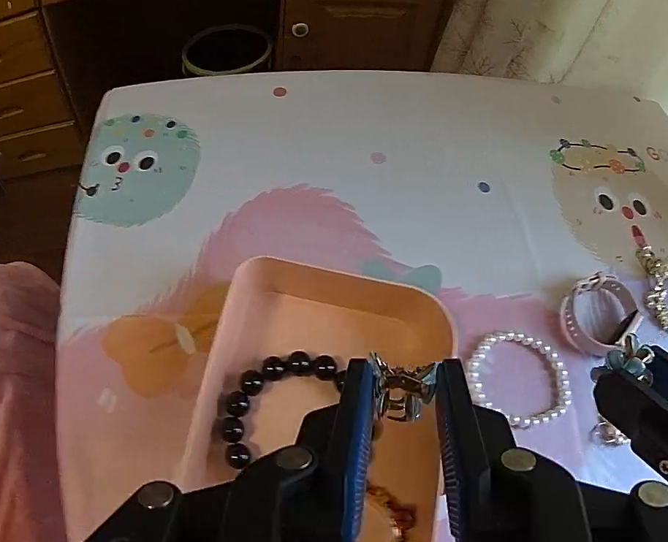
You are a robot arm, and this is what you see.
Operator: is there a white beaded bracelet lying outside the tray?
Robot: Yes, a white beaded bracelet is on the tablecloth to the right of the tray.
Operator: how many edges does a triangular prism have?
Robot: nine edges
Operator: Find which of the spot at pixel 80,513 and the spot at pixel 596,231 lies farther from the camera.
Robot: The spot at pixel 596,231
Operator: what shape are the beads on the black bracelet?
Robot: The black beads are round.
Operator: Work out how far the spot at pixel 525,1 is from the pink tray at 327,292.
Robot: About 23.6 inches
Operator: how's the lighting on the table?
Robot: soft and fairly even
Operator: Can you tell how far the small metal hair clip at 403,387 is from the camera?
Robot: About 5.0 inches
